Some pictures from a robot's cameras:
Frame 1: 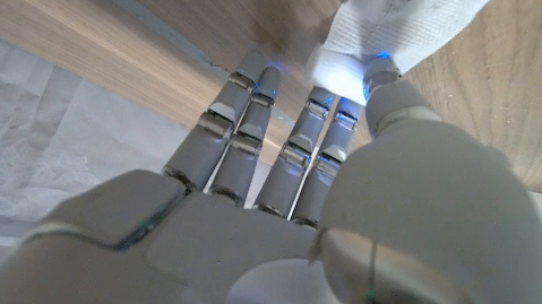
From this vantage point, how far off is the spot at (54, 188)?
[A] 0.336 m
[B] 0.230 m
[A] 0.336 m
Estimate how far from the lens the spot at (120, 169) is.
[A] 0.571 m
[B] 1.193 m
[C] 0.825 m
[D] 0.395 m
[D] 0.395 m
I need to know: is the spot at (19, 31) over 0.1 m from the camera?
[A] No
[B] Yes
[B] Yes
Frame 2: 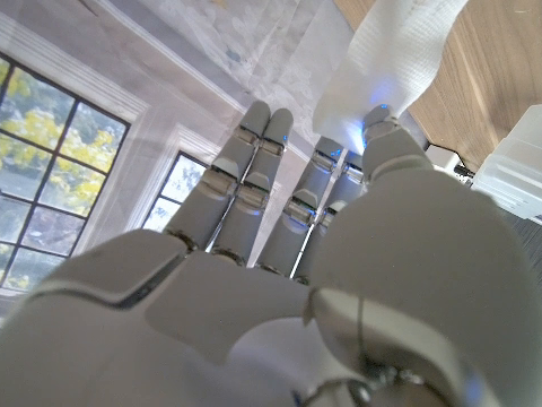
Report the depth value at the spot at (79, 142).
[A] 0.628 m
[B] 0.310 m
[B] 0.310 m
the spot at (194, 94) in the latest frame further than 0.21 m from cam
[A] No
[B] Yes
[B] Yes
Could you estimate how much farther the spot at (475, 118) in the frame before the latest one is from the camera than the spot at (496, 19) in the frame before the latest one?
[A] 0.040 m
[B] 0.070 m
[B] 0.070 m
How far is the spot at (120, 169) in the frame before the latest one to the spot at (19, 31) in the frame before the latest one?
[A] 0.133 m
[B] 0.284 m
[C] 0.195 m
[C] 0.195 m
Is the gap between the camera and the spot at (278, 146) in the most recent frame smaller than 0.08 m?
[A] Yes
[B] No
[B] No
